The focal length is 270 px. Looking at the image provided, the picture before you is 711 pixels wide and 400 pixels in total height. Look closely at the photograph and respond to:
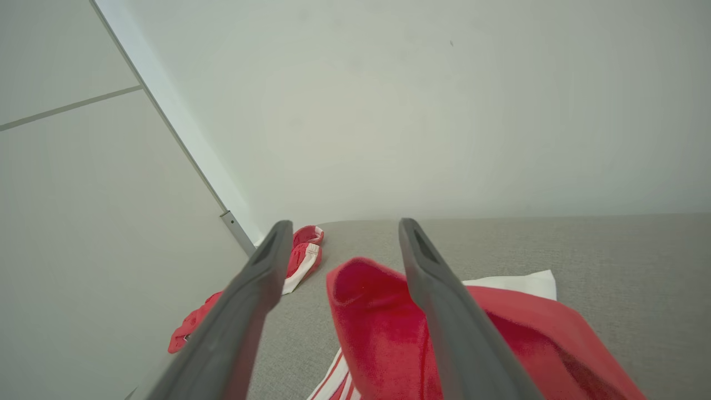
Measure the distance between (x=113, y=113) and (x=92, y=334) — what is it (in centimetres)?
61.5

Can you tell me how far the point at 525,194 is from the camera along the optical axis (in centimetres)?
48.8

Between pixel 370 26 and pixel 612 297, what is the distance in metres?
0.541

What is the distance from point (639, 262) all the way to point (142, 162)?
46.15 inches

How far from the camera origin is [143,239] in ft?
2.889

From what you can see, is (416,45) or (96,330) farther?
(96,330)

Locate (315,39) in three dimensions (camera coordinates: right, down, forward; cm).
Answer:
(-8.9, -38.9, 56.8)

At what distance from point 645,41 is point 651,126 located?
110mm

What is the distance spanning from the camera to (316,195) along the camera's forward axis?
32.76 inches

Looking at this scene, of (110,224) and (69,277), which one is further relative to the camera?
(110,224)

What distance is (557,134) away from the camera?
1.362ft

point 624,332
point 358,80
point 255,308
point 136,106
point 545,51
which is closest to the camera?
point 255,308

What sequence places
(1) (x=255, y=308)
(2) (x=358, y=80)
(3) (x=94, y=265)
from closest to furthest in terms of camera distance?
(1) (x=255, y=308)
(2) (x=358, y=80)
(3) (x=94, y=265)

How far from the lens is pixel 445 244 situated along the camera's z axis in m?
0.388

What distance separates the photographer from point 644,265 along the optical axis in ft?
0.750

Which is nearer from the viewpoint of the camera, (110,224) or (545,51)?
(545,51)

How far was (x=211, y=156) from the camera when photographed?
1.026 metres

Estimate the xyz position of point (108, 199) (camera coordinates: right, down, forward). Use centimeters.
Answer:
(-70.6, -6.2, 74.1)

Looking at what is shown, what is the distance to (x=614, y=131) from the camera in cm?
37.3

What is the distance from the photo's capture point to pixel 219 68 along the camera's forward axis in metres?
0.781

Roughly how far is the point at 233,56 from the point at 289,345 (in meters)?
0.764

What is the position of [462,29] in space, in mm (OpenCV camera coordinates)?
(165, -303, 417)

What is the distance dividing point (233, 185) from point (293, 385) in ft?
3.112
